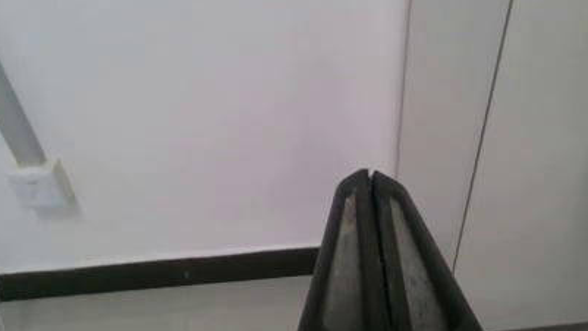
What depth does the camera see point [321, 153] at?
Point [321, 153] sits about 655 mm away.
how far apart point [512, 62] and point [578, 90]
That's roughly 65 mm.
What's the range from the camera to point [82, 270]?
Roughly 729 mm from the viewpoint.
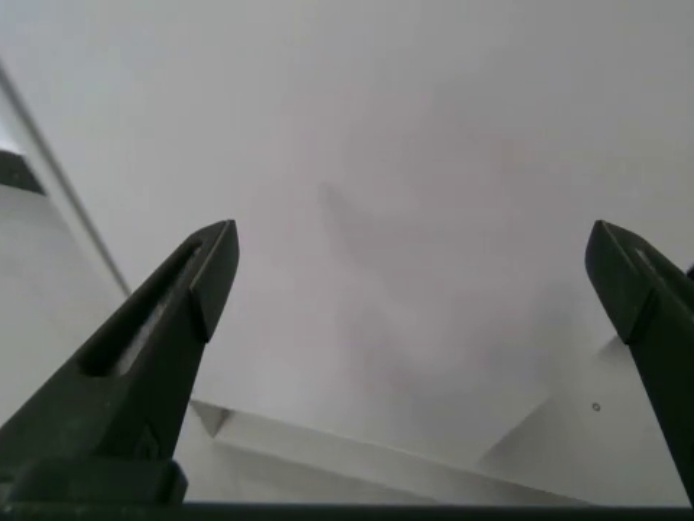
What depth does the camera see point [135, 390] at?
Point [135, 390] sits about 75 mm away.
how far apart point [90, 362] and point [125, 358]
That's roughly 5 mm.
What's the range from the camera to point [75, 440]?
Roughly 66 mm from the viewpoint.
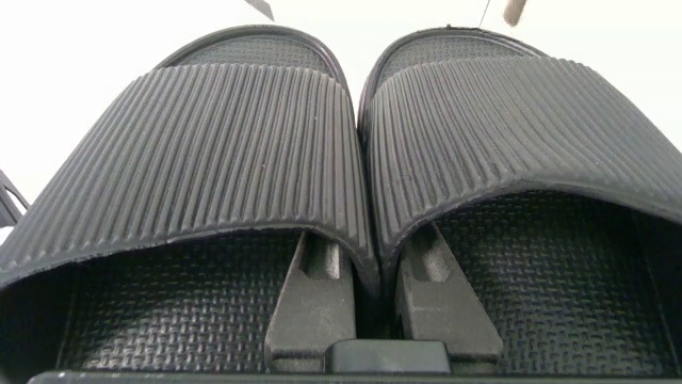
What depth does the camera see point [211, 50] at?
Point [211, 50] sits about 173 mm away.
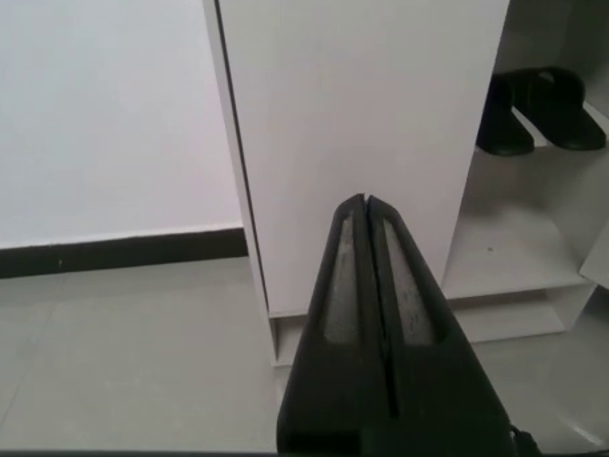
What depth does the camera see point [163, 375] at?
Point [163, 375] sits about 592 mm away.
